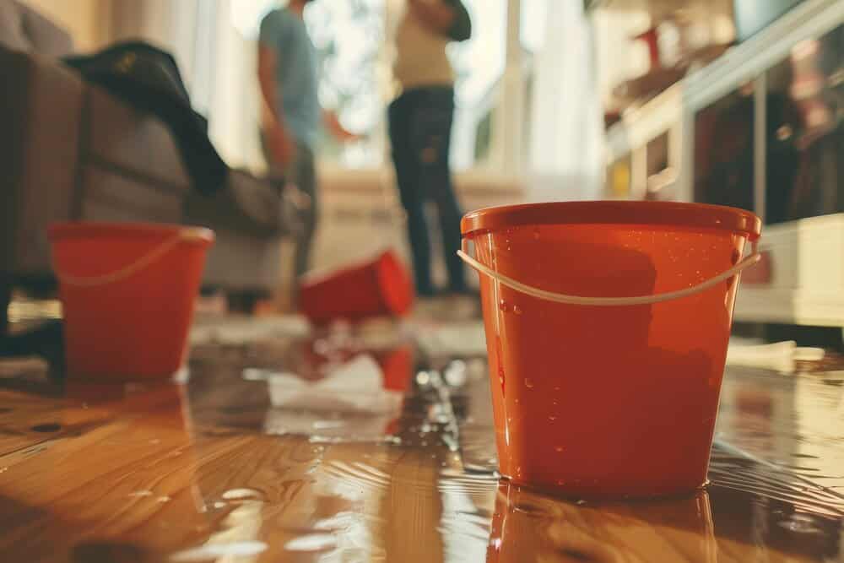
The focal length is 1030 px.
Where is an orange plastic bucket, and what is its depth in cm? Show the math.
Location: (607, 338)
Edges: (597, 495), (617, 202)
Size in pixels = √((617 - 597)² + (495 - 202)²) = 294 px
Real size ≈ 29.5 cm
Distance = focal length × real size / size in pixels = 1030 × 29.5 / 294 = 103.4 cm
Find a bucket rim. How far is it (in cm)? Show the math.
Location: (614, 216)
Edges: (465, 216), (761, 221)
Size in pixels = √((761 - 465)² + (221 - 216)²) = 296 px
Real size ≈ 29.1 cm
Distance = focal length × real size / size in pixels = 1030 × 29.1 / 296 = 101.3 cm
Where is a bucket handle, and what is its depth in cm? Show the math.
Location: (612, 300)
Edges: (465, 262), (761, 257)
Size in pixels = √((761 - 465)² + (262 - 257)²) = 296 px
Real size ≈ 29.2 cm
Distance = focal length × real size / size in pixels = 1030 × 29.2 / 296 = 101.6 cm
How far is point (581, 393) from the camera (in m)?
1.032
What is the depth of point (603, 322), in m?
1.020
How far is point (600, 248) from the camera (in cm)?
101.5
